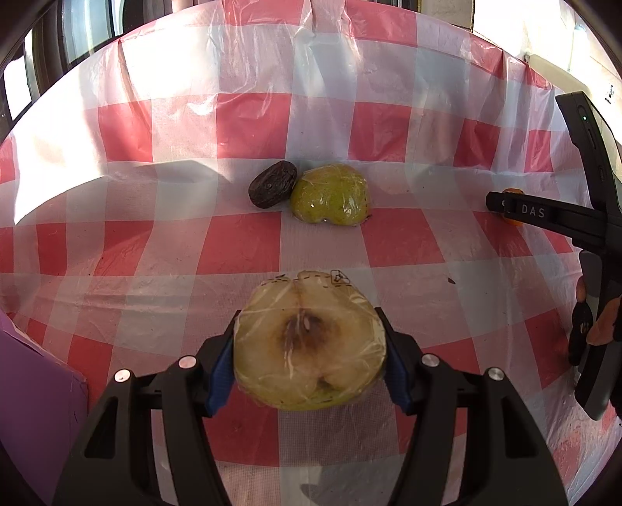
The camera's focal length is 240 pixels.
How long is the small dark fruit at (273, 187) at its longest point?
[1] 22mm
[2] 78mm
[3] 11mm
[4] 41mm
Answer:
4
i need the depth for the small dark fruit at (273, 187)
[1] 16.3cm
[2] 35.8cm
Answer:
1
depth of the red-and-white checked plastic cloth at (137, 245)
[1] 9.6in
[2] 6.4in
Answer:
2
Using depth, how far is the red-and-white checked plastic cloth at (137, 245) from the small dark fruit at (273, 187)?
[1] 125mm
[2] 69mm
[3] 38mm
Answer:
1
